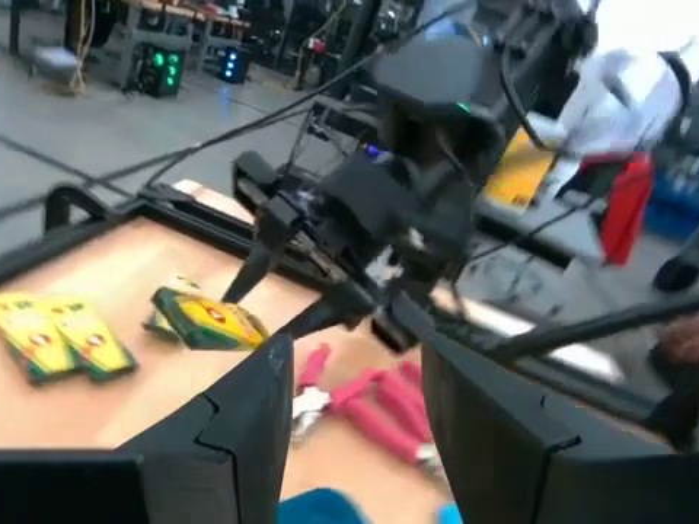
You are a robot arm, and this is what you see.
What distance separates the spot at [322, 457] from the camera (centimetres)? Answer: 37 cm.
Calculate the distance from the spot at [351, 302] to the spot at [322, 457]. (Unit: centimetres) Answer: 14 cm.
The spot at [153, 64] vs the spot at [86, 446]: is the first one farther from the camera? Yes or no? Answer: Yes.
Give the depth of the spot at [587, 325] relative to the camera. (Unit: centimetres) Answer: 58 cm.
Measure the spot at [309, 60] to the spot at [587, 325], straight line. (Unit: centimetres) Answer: 577 cm.
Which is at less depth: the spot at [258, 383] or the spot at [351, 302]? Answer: The spot at [258, 383].
